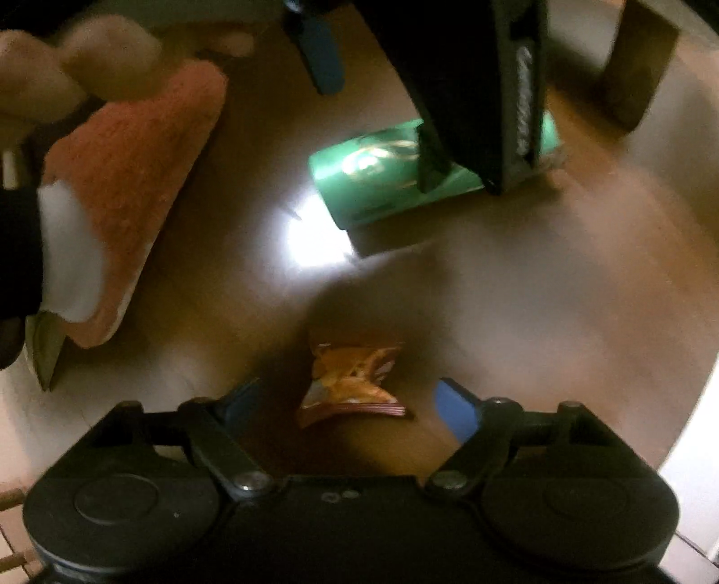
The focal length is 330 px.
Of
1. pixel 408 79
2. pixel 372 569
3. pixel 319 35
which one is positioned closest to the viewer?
pixel 372 569

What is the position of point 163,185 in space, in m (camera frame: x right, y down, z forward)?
(-0.157, -0.097, 0.225)

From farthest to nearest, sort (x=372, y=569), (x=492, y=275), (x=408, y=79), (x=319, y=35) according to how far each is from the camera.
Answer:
1. (x=492, y=275)
2. (x=319, y=35)
3. (x=408, y=79)
4. (x=372, y=569)

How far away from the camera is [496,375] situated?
0.191m

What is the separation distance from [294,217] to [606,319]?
0.228 meters

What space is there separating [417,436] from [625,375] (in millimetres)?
156

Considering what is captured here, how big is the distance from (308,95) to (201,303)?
18.3 centimetres

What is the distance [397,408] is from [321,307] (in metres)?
0.079

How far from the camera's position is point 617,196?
18.2 centimetres

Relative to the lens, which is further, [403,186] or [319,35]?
[403,186]

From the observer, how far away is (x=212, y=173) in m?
0.236

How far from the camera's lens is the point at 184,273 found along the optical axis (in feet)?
0.759

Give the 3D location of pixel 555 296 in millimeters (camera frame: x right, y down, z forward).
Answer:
(128, -6, 188)

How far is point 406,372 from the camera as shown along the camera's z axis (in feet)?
0.660

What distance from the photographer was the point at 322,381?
0.191 metres

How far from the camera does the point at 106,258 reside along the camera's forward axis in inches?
8.54

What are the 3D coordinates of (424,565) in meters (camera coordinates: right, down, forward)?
(0.010, 0.039, 0.037)

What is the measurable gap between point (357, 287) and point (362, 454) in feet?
0.354

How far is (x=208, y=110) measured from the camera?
227mm

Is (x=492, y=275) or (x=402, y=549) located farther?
(x=492, y=275)

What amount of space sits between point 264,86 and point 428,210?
0.184 metres

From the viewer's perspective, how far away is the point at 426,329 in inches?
7.92

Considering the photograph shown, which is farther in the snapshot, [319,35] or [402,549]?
[319,35]
